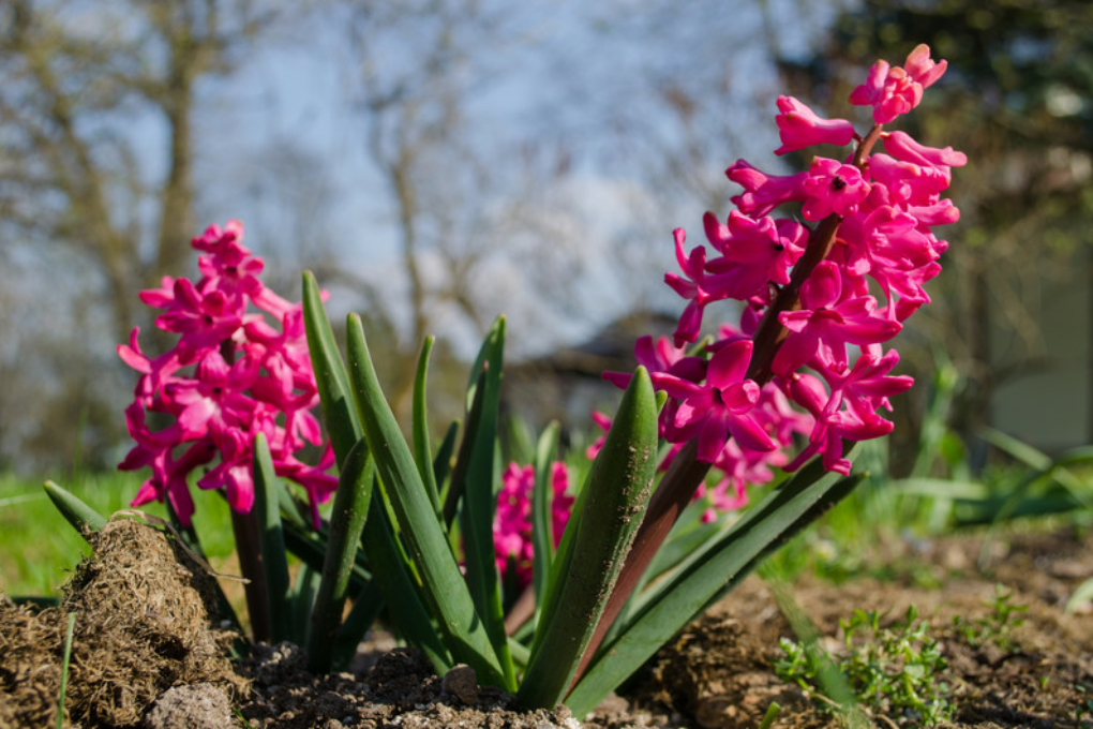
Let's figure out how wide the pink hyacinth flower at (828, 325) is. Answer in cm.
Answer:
3.3
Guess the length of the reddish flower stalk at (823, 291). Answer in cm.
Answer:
20.1
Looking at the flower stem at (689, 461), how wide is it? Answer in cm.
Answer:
0.9
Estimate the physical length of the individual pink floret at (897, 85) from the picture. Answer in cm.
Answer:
2.8
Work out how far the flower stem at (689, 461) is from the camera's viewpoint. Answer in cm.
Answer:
36.1
